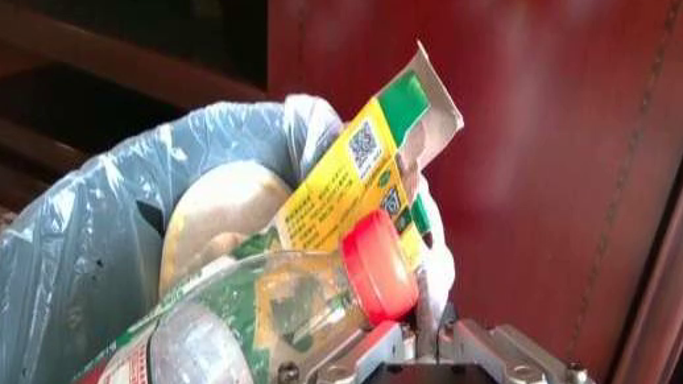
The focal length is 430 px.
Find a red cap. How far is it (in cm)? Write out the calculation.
Position in the image: (383, 283)
Edge pixels: (350, 279), (403, 258)
Apparent size = √((403 - 350)² + (279 - 258)²) = 57 px
Actual size ≈ 2.0 cm
Distance = focal length · actual size / apparent size = 430 · 2.0 / 57 = 15.1 cm
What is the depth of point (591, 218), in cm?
43.8
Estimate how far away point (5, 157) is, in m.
0.743
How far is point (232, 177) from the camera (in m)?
0.267
